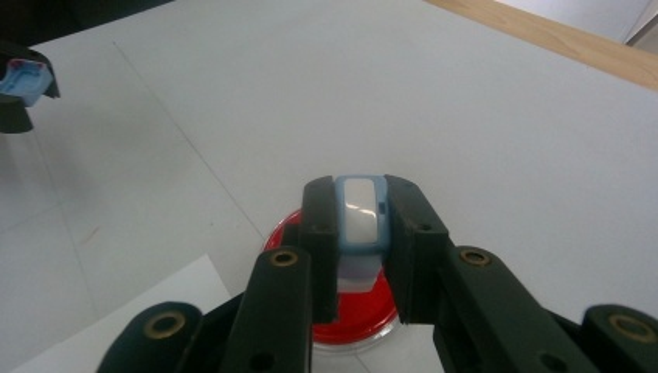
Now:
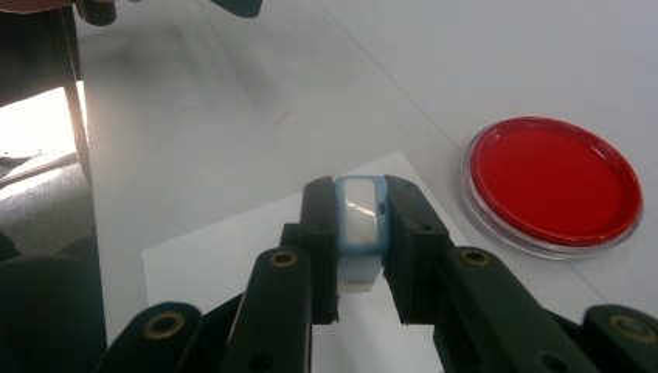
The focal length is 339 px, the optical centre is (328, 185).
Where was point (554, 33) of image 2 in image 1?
[370, 99]
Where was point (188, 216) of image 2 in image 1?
out of view
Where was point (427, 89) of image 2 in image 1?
[244, 177]
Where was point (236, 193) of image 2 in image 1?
[23, 338]
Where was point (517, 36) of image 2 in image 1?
[337, 106]
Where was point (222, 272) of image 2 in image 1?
out of view
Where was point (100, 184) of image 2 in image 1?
out of view
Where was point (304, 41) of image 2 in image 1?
[131, 139]
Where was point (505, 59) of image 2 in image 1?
[322, 133]
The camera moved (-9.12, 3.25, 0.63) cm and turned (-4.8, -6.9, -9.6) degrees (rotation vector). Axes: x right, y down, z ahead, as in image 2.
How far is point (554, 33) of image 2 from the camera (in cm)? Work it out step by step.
Same point in image 1: (370, 99)
Lens distortion: small
Without the rotation = (370, 99) rotated by (4.8, 6.9, 9.6) degrees = (431, 78)
Shift in x = 431 - 554 = -123 px
Pixels from centre = 431 - 328 = 103 px
Depth = (focal length · move right - pixels from centre · move ahead) / shift = (339 · (-9.12) - 103 · 0.63) / (-123) = (-3091.68 - 64.89) / (-123) = -3156.57 / (-123) = 25.7 cm
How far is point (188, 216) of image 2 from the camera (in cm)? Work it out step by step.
Same point in image 1: out of view, so can't triangulate
Depth by eye ≈ 17.9 cm
